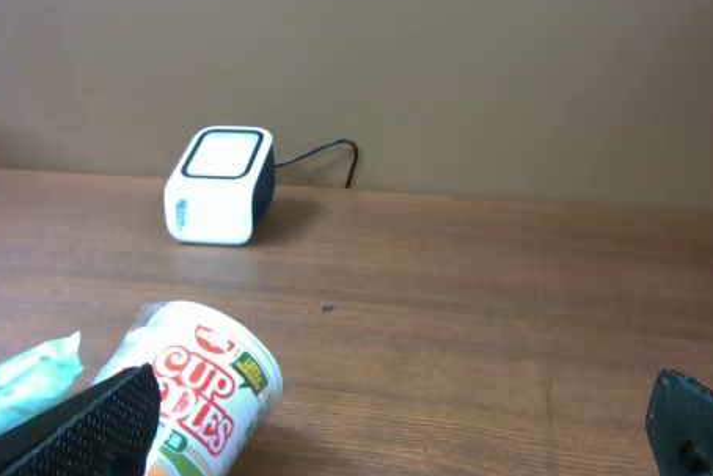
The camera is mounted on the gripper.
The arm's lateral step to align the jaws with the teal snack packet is 22.5 cm to the left.
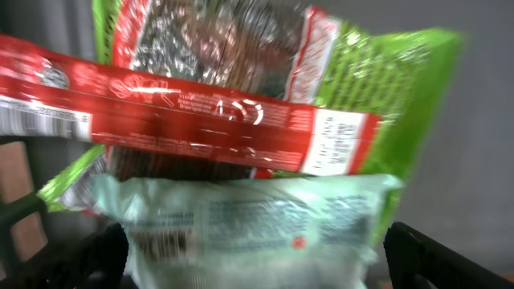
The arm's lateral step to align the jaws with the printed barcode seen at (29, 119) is 7.7 cm to the left.
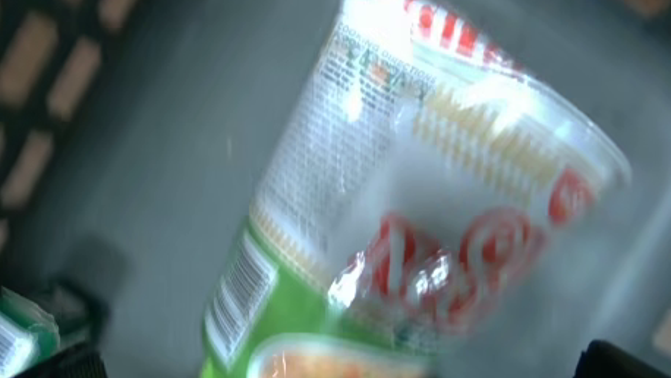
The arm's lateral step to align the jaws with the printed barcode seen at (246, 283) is 2.6 cm to the left.
